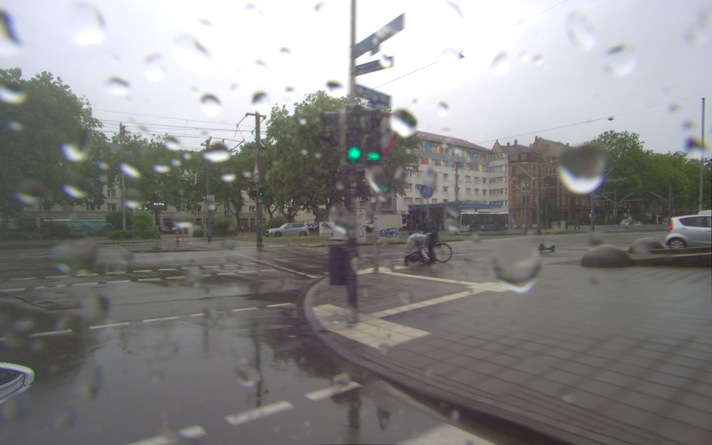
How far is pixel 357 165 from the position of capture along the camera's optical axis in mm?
5535

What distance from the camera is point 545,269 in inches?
421

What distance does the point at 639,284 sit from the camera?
7.48m

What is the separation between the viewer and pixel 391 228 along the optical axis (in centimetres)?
2336

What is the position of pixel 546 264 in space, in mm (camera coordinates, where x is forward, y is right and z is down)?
(12099, 6295, 1134)

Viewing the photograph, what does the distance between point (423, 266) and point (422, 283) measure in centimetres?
378

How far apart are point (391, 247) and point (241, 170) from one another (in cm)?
5495

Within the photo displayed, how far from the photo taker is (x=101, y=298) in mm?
7423

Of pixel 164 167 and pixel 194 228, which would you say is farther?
pixel 164 167

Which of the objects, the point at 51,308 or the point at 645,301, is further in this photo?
the point at 51,308

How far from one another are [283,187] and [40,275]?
149 ft

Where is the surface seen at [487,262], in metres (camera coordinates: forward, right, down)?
(13.14, 4.71, 1.16)

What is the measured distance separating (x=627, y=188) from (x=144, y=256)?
302 ft

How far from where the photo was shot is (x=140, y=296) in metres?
7.70

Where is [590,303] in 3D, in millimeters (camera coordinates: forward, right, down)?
(6186, 3982, 1212)

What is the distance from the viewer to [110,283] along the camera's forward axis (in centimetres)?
917

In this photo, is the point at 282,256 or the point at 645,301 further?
the point at 282,256

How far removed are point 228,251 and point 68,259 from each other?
6.00m

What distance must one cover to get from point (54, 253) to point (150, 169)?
48916 millimetres

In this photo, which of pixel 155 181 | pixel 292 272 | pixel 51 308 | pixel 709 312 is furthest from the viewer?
pixel 155 181

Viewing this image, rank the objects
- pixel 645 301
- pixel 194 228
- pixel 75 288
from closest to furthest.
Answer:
pixel 645 301 < pixel 75 288 < pixel 194 228

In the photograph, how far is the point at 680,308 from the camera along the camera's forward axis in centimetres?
550

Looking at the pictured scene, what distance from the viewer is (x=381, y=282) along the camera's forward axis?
30.5 feet
